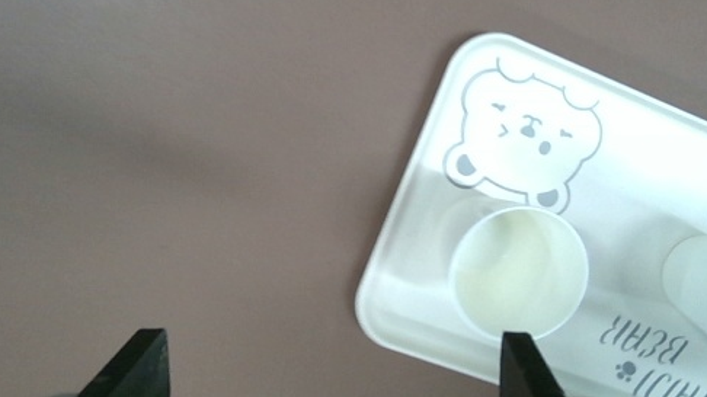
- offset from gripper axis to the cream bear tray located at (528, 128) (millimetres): right 117 / up 57
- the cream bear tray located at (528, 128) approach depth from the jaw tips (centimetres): 22.2
